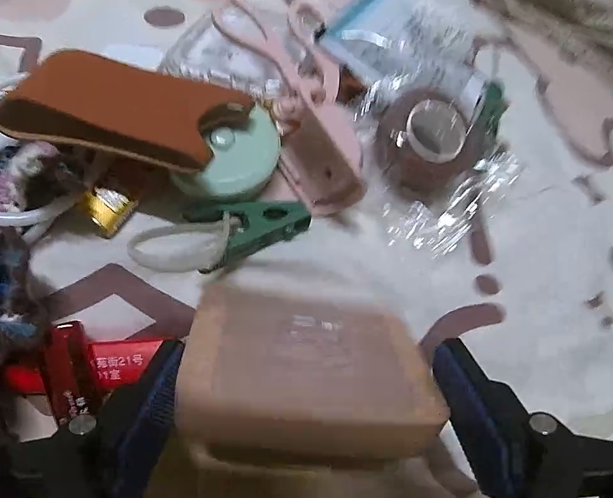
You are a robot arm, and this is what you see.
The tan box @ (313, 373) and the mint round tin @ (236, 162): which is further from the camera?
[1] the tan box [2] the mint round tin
2
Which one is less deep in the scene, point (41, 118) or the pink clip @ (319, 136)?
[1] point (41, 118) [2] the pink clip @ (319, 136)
1
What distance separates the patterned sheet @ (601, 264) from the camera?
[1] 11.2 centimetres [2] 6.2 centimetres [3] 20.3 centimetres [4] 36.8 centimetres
3
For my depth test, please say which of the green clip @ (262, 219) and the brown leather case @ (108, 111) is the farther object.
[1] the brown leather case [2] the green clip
2
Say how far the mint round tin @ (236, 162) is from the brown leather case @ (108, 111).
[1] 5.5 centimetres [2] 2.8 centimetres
1
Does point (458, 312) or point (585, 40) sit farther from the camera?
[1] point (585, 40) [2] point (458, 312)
1
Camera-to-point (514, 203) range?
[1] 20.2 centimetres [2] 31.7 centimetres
1
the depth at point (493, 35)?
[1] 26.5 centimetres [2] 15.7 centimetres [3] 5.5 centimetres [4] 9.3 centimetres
1
